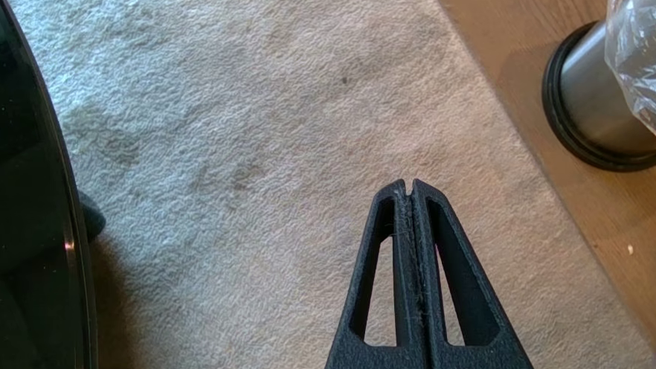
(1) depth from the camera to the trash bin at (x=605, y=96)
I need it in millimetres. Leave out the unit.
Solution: 605
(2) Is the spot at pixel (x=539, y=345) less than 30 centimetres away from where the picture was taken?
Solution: No
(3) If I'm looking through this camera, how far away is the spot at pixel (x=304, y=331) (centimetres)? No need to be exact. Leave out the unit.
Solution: 66
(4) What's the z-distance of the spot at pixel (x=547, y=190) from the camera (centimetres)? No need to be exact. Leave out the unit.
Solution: 68
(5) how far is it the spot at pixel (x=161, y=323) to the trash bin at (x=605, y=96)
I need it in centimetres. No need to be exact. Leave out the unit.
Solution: 66
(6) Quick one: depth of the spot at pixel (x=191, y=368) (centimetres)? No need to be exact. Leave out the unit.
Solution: 66
